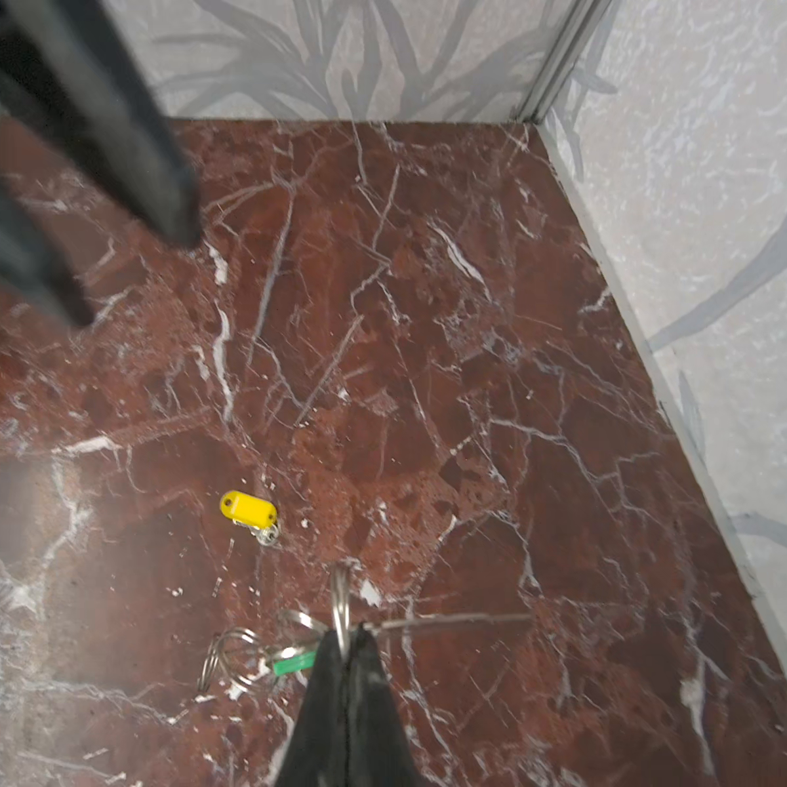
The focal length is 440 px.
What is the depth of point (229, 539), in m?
0.377
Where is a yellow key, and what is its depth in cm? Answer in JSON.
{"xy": [246, 509], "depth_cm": 38.4}
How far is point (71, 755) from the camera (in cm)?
30.9
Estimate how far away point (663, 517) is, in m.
0.447
